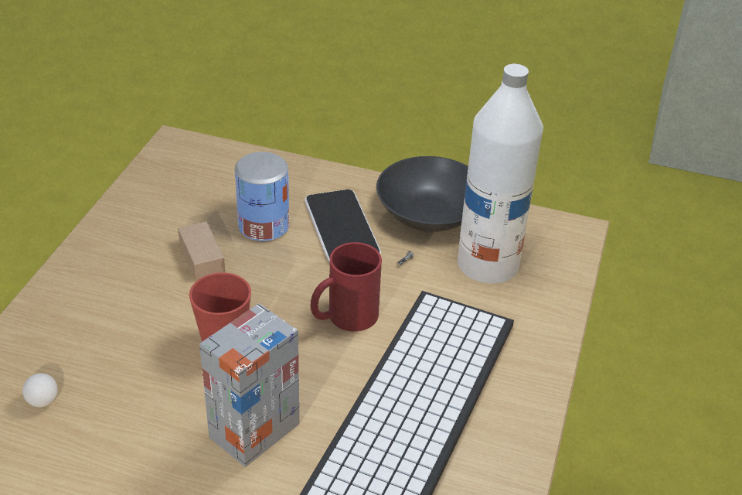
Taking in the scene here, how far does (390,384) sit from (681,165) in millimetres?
2172

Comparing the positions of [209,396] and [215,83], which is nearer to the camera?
[209,396]

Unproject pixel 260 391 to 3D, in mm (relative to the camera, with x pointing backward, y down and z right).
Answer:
(-1116, 156, -120)

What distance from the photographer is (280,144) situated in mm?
3212

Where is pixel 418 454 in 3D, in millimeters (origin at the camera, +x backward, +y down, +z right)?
(-1170, 235, 54)

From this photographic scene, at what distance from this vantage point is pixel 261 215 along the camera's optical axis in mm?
1435

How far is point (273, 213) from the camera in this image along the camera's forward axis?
56.59 inches

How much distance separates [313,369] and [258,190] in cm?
27.2

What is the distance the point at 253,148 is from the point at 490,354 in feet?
1.863

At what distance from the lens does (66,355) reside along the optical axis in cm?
129.0

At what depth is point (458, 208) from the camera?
1.537 metres

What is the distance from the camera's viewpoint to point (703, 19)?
286.3cm

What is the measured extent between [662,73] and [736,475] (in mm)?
1745

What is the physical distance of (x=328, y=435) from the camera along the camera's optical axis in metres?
1.208

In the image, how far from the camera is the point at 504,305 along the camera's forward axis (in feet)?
4.551

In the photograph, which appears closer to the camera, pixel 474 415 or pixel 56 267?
pixel 474 415

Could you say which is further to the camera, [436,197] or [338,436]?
[436,197]
